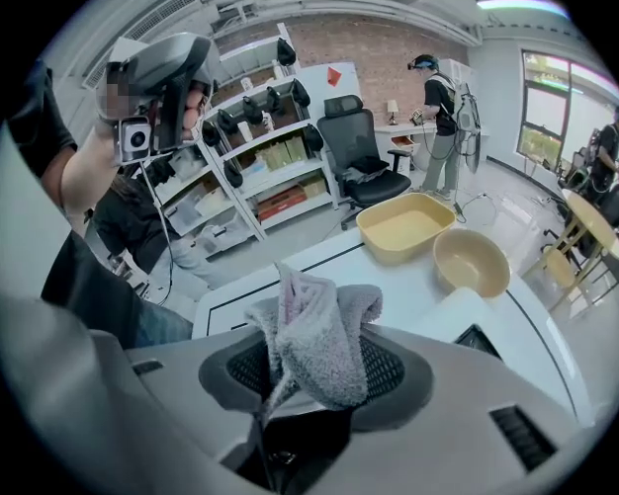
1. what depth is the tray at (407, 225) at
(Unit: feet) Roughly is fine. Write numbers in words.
One foot
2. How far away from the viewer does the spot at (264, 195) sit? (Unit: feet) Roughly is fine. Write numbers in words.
Seven feet
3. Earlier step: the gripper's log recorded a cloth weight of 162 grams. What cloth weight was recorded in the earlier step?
162 grams
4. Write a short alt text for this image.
Wide-angle gripper view of a cloth and a white table in a busy workroom.
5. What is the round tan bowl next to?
A yellow rectangular basin
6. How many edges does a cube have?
12 edges
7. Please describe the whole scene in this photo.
A fisheye view shows a gripper in a bright room, with a fuzzy grey and pinkish cloth at its front. Beyond it are a white table, white shelves, an office chair and a brick wall. Several people are around the room, including one at the back wearing a headset and a backpack.
